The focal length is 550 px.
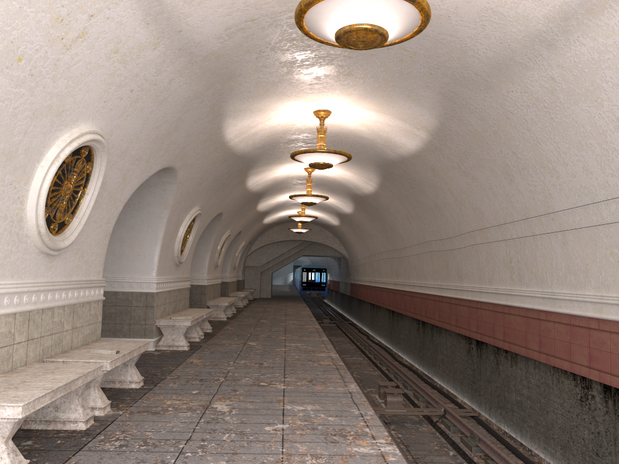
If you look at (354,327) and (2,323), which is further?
(354,327)

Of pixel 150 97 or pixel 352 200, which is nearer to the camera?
pixel 150 97

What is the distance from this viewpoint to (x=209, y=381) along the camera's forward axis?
6780 millimetres

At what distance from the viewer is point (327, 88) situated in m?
7.87

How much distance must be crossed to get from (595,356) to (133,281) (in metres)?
6.94

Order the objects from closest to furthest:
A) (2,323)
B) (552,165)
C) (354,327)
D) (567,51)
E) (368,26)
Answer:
1. (368,26)
2. (2,323)
3. (567,51)
4. (552,165)
5. (354,327)

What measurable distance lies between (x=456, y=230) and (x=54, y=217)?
7209 millimetres

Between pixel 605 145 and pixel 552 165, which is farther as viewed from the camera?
pixel 552 165

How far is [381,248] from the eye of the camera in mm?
18319

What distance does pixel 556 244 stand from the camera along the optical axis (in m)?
6.74

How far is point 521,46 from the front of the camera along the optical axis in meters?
5.15

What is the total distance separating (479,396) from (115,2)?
8540 millimetres

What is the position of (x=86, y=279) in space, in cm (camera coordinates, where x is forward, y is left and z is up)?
(605, 245, -53)

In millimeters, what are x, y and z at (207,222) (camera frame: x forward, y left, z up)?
(12925, 2398, 233)

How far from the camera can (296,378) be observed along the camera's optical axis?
7147mm

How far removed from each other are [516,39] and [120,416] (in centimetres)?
506

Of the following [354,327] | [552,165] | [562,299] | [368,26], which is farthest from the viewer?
[354,327]

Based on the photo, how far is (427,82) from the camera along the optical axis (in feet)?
22.5

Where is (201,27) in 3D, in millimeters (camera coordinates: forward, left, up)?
(5109, 1005, 1900)

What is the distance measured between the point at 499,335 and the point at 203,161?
5518 mm

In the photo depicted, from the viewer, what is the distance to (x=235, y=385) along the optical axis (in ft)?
21.7

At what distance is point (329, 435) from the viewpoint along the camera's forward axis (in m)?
4.63

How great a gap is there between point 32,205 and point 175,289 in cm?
663
